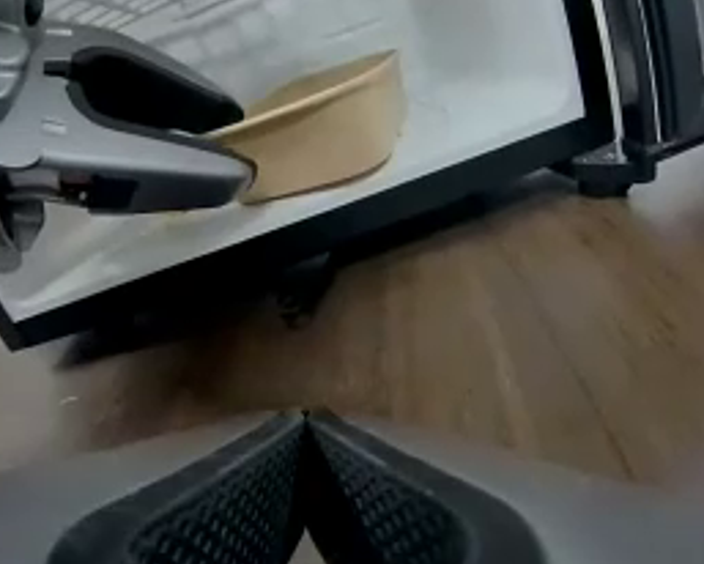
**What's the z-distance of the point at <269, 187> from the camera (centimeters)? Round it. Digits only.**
22

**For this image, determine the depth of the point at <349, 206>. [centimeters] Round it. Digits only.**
22

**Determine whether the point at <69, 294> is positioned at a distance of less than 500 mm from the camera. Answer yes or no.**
Yes

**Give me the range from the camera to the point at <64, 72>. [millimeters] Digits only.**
140

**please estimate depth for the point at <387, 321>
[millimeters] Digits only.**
201

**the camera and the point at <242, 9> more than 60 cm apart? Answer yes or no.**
No

